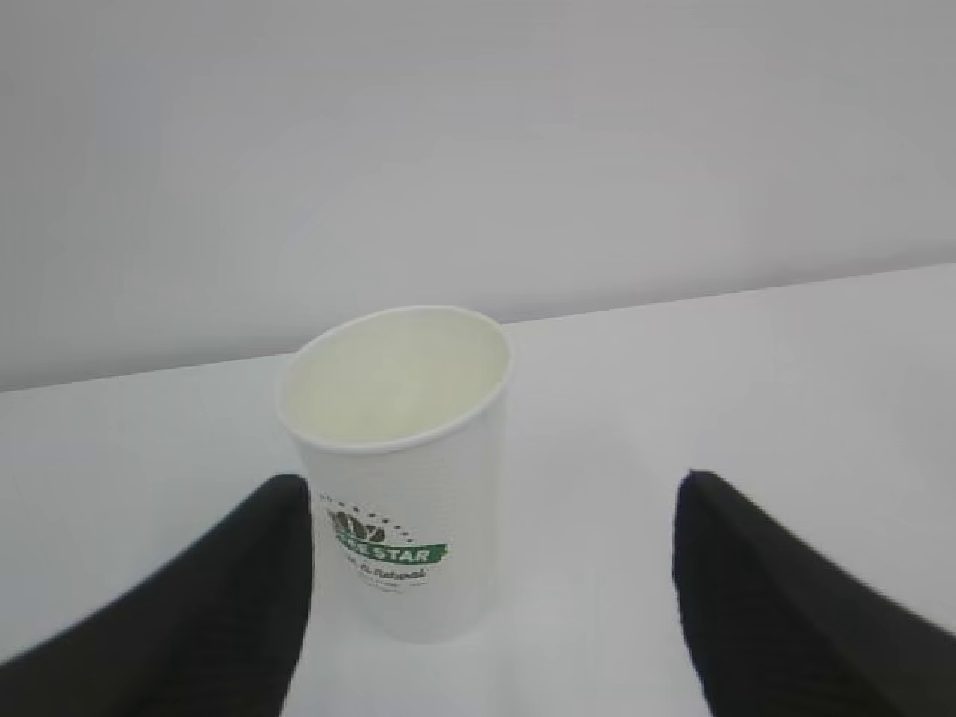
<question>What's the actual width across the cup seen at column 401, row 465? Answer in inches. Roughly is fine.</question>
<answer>Just about 3 inches.</answer>
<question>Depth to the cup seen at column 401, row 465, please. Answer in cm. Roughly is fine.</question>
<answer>About 23 centimetres from the camera.</answer>
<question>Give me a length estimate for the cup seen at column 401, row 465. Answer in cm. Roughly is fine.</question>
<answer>Roughly 13 centimetres at its longest.</answer>
